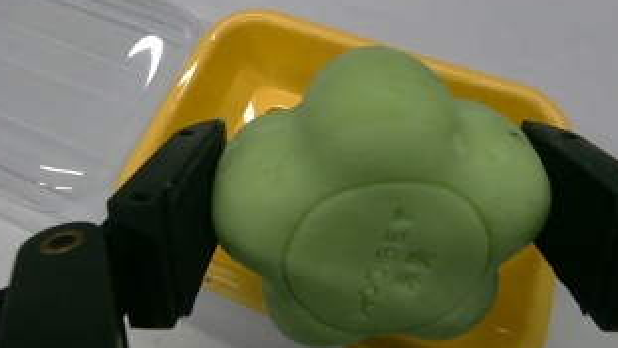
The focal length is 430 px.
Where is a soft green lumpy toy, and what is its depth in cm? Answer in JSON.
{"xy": [382, 187], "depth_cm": 6.7}
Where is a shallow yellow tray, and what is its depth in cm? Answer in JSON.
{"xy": [265, 48], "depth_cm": 16.2}
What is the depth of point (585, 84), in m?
0.183
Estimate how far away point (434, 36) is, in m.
0.194
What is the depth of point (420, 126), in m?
0.066
